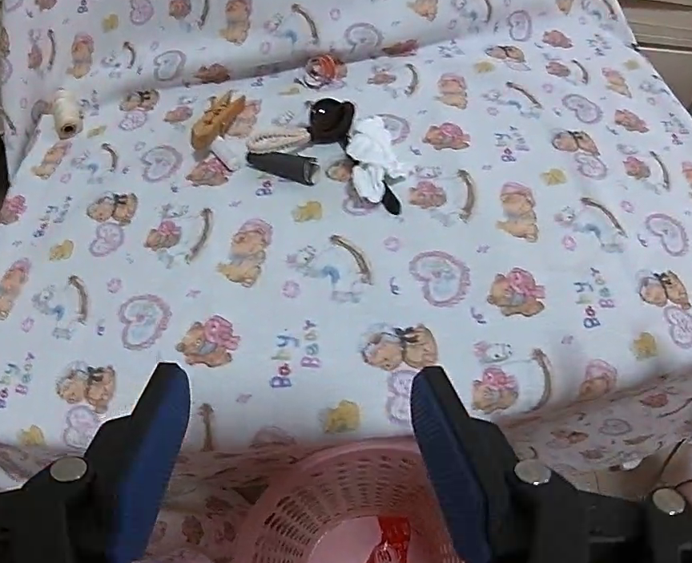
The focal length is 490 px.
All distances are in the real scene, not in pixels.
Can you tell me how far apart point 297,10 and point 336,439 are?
0.321m

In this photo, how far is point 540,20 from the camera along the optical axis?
41.2 centimetres

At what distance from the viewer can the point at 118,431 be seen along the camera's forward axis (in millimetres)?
86

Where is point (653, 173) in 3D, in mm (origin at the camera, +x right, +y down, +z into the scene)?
(231, -75, 309)

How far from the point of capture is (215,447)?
8.84 inches

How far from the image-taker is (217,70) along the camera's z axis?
0.379 meters

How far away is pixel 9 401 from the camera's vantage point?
0.228 m

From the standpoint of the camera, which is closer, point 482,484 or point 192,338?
point 482,484

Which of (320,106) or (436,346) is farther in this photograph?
(320,106)

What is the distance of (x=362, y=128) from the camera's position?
31.2 centimetres

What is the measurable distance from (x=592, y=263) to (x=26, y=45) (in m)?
0.473

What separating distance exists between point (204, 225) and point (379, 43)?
0.220 m

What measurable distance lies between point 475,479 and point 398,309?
181 mm

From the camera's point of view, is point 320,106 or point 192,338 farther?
point 320,106

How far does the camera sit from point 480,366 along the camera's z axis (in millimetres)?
237

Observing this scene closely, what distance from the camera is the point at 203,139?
12.26 inches

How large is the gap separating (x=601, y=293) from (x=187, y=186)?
0.272 metres

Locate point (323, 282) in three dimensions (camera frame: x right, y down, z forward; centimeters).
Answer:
(-1.2, 0.1, 27.0)

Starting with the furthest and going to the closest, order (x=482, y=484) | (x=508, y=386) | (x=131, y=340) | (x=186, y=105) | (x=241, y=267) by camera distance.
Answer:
(x=186, y=105) → (x=241, y=267) → (x=131, y=340) → (x=508, y=386) → (x=482, y=484)

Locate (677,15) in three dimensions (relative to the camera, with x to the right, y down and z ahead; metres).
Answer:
(0.597, -0.441, 0.620)

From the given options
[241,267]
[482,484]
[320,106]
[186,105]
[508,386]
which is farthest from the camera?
[186,105]

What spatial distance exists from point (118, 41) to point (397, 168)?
29.5 centimetres

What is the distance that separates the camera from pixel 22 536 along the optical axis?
0.177 ft
